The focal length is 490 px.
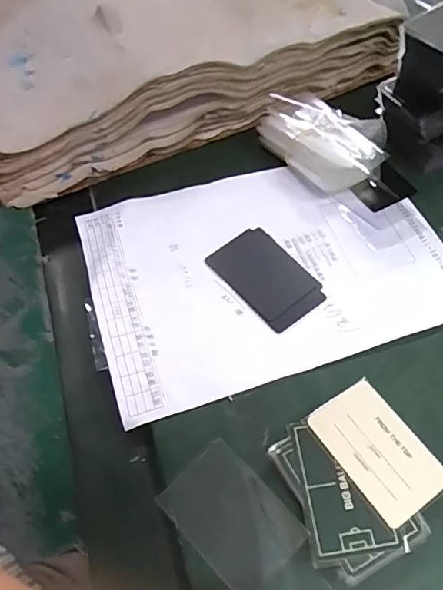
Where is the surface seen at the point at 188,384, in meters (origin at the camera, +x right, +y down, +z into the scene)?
(-0.023, 0.066, 0.358)

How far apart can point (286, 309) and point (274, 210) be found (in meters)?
0.103

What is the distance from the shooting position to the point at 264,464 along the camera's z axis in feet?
1.055

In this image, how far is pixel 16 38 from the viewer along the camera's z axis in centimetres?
47.7

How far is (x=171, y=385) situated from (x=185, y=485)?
0.074 metres

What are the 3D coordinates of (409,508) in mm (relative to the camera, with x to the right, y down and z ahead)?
(115, 130, 287)

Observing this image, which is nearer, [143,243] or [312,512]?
[312,512]

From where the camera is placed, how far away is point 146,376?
14.39 inches

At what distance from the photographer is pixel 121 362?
1.210 feet

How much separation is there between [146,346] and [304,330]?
121 mm

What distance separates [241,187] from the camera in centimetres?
46.4

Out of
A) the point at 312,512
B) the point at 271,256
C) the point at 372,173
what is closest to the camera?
the point at 312,512

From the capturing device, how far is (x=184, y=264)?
16.45 inches

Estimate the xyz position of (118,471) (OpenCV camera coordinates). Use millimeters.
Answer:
(-73, 126, 349)

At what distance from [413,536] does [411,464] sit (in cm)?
4.3

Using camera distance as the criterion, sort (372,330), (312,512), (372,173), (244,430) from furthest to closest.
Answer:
(372,173), (372,330), (244,430), (312,512)

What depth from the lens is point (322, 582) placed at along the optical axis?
0.280 metres

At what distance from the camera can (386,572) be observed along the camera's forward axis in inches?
11.04

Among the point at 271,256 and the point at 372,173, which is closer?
the point at 271,256

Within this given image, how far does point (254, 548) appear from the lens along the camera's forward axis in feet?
0.969

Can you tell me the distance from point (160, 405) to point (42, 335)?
102.1 centimetres

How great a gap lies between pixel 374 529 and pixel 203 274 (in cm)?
23.1

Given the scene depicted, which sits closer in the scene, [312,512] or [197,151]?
[312,512]
